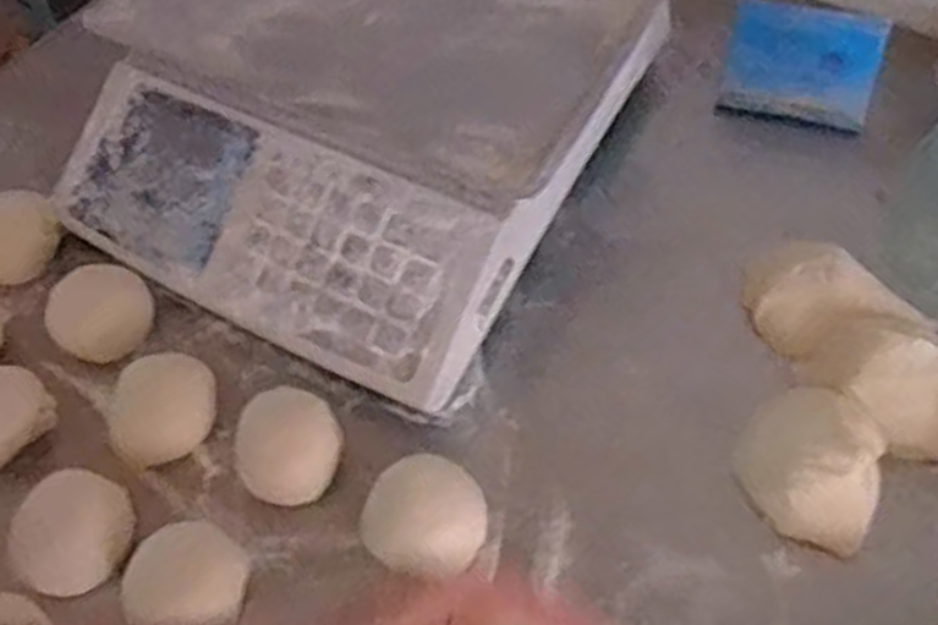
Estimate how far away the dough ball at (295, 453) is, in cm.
53.9
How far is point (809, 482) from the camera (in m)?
0.483
